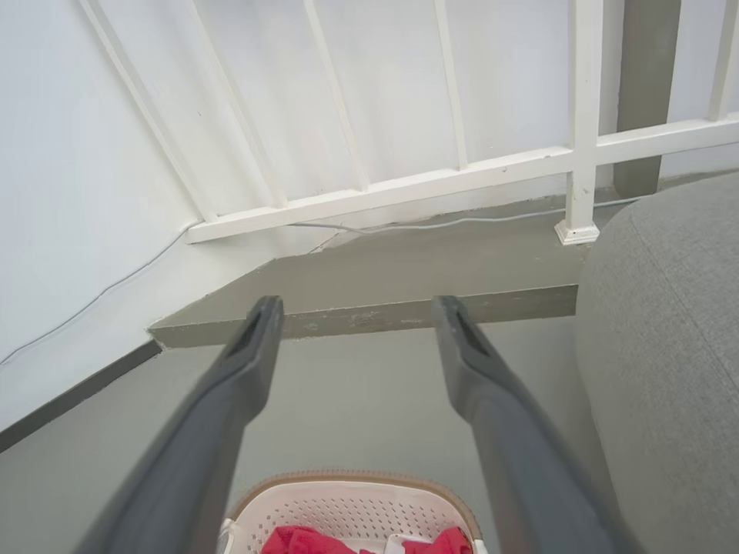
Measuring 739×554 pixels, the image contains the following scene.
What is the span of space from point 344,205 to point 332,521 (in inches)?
21.90

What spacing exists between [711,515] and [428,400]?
1.441ft

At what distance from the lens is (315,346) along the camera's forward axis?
2.667 ft

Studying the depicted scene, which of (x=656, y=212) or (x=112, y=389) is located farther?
(x=112, y=389)

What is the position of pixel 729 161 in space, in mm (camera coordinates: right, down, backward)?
(753, -242, -795)

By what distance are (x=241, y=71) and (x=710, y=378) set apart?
0.946 m

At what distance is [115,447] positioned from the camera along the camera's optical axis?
0.731 meters

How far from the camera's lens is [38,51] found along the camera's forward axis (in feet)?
2.043

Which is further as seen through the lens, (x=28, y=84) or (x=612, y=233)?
(x=28, y=84)

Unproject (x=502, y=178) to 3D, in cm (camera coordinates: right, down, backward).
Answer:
(24.4, -18.1, -70.3)

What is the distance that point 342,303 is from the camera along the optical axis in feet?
2.599

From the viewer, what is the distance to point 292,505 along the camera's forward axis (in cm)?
45.6

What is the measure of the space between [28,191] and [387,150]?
2.581 feet

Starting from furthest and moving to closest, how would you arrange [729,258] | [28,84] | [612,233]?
[28,84]
[612,233]
[729,258]

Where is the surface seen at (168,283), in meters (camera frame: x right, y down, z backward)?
(-0.506, 0.017, -0.912)

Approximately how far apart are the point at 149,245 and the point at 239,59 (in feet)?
1.566

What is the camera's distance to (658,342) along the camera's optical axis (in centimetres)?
29.2

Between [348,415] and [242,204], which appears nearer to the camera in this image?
[348,415]

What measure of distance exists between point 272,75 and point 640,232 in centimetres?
81.4

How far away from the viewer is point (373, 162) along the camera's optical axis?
96.8 cm

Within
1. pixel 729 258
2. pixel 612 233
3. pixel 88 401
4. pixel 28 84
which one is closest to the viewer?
pixel 729 258

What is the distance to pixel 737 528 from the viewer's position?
19.7cm

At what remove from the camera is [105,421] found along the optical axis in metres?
0.800
